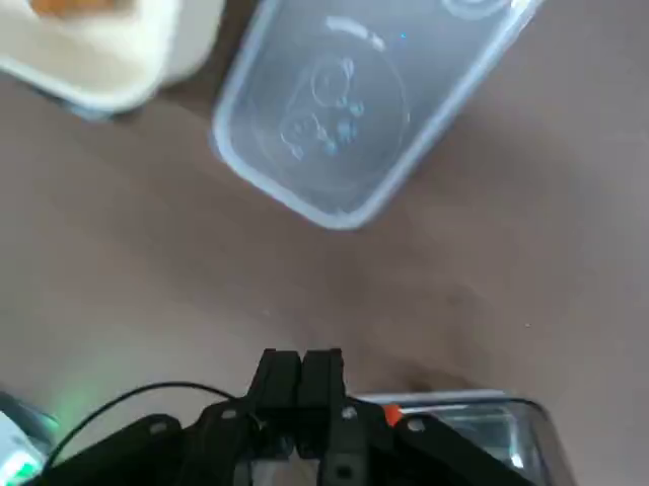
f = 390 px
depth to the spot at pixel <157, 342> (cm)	35.0
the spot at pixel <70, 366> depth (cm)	39.0
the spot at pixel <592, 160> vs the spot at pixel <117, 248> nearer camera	spot at pixel <592, 160>
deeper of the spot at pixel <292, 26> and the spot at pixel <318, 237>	spot at pixel <318, 237>
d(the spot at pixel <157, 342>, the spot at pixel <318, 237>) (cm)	19.2
